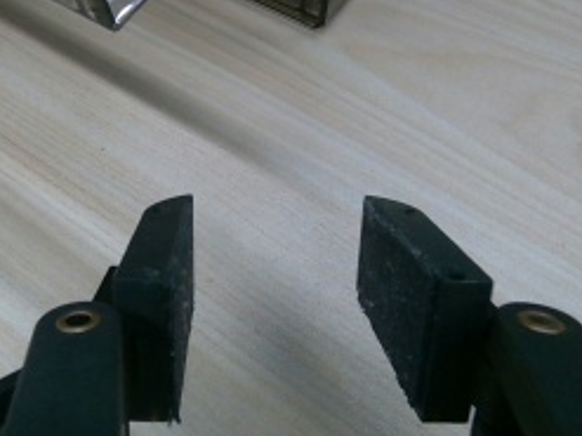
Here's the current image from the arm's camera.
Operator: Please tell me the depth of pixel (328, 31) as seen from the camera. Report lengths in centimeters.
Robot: 18.0 cm
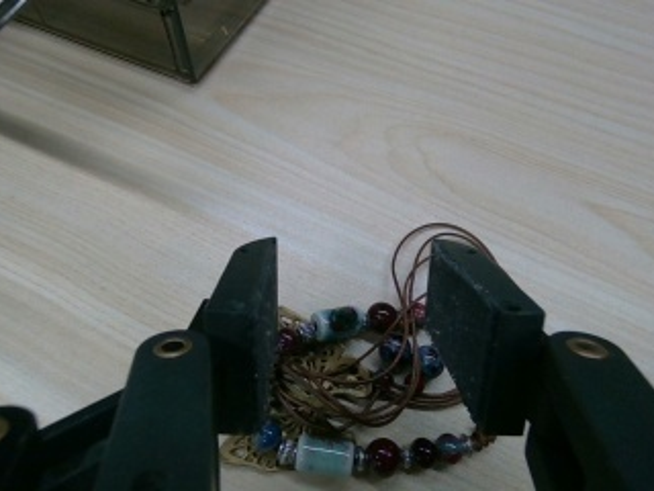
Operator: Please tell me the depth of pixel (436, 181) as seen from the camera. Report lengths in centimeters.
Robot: 17.7 cm
